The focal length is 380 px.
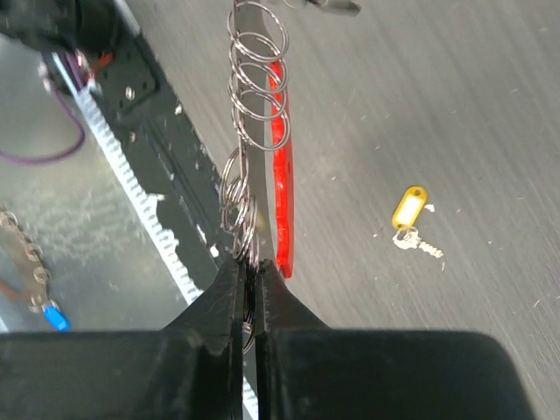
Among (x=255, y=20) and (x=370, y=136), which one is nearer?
(x=255, y=20)

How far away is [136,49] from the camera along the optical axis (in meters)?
0.438

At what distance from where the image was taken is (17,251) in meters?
0.548

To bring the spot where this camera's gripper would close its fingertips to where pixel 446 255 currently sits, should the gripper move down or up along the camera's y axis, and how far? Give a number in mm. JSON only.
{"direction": "down", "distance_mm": 29}

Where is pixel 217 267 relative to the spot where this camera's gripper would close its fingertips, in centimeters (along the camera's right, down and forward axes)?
(-6.8, 5.3, 32.6)

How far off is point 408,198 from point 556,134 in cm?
14.2

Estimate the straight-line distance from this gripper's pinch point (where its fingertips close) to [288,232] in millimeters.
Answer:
41

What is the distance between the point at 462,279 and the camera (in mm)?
410

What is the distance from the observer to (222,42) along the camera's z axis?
42.0 cm

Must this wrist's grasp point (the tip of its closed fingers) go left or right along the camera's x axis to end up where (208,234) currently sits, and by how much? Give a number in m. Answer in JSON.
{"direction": "left", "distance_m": 0.078}

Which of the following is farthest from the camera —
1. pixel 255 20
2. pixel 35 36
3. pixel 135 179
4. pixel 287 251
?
pixel 135 179

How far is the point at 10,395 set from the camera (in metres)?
0.029

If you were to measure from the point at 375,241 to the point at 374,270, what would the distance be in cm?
3.5

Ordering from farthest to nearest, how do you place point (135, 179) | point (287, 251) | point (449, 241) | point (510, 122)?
point (135, 179) > point (449, 241) > point (510, 122) > point (287, 251)

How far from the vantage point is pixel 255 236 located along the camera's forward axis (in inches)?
5.12

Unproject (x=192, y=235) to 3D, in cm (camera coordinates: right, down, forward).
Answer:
(-11.1, 3.3, 47.4)

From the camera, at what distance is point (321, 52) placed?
39.8 centimetres

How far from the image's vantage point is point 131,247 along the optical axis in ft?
1.642

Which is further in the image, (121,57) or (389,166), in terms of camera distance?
(121,57)

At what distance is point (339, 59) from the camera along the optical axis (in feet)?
1.298

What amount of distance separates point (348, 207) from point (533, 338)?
23.4 centimetres

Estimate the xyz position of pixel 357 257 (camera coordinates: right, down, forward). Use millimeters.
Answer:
(87, 54, 432)

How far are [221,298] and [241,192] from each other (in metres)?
0.044

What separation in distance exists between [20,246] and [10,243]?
0.022m

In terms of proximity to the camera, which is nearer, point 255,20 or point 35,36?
point 255,20

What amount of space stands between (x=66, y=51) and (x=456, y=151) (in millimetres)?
401

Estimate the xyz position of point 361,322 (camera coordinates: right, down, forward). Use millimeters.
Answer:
(95, 132, 446)
